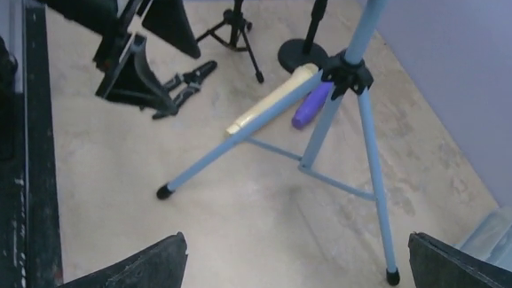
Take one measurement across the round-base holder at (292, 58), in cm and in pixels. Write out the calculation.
True span ≈ 10.5 cm
Edges: (277, 58), (324, 49)
Span in pixels = sqrt((324 - 277)^2 + (58 - 49)^2) = 48 px
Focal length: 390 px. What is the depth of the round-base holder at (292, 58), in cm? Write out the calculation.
Depth = focal length * true span / span in pixels = 390 * 10.5 / 48 = 85.3 cm
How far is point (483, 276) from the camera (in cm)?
9.3
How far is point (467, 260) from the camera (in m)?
0.106
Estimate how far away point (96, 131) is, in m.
0.606
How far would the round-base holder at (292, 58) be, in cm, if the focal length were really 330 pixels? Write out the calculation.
Depth = focal length * true span / span in pixels = 330 * 10.5 / 48 = 72.2 cm
